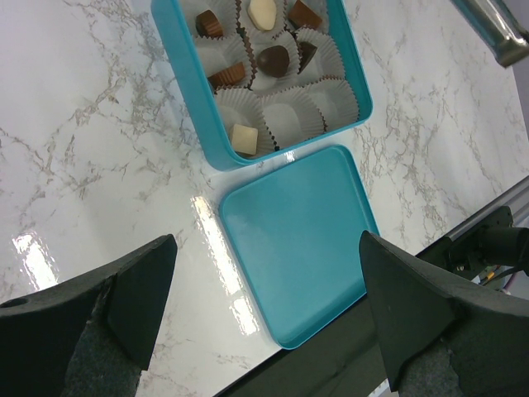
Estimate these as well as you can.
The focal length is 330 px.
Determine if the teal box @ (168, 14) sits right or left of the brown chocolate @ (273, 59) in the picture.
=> left
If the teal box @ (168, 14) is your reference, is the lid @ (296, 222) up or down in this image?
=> down
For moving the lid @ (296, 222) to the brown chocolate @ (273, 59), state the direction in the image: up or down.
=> up
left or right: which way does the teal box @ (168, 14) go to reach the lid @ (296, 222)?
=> right
